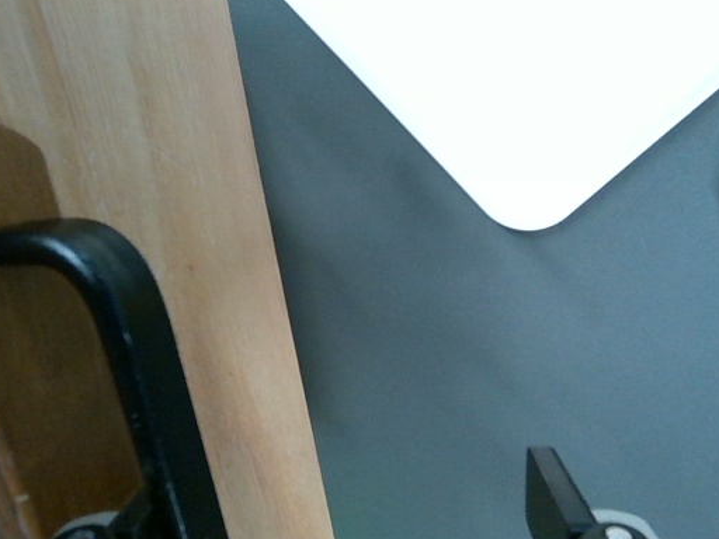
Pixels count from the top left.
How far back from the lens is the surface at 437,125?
33.9 cm

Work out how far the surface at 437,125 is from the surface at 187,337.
22.1 cm

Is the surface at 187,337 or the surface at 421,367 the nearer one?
The surface at 187,337

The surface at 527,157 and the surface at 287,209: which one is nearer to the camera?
The surface at 527,157

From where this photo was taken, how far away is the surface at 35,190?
13.6 cm

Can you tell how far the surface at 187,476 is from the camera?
12.7 cm

